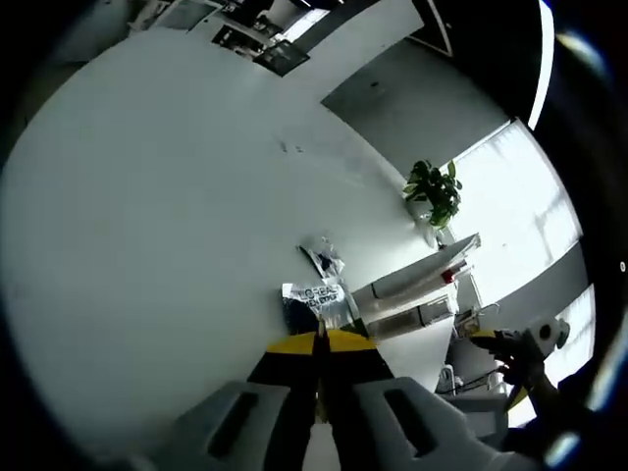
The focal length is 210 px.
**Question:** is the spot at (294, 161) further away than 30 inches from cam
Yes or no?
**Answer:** No.

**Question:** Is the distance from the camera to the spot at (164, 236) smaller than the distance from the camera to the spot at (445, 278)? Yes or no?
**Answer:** Yes.

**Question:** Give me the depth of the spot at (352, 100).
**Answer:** 112.8 inches.

